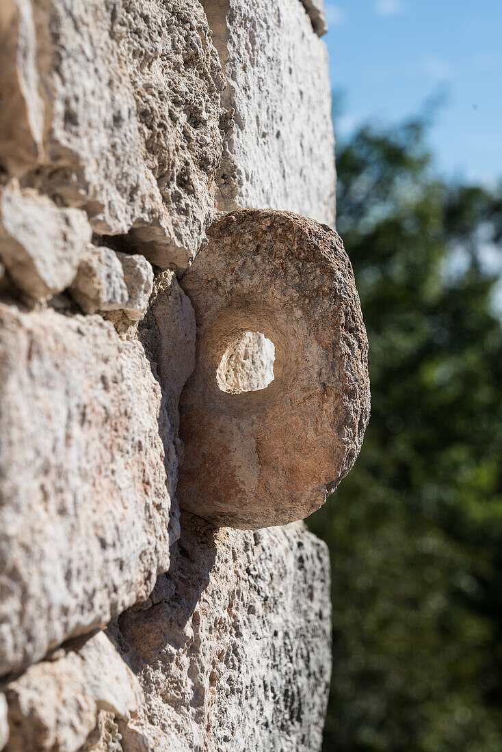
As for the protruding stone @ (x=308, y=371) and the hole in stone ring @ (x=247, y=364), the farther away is the hole in stone ring.
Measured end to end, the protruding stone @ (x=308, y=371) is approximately 0.222 meters.
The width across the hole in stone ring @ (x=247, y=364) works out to 0.045 meters.
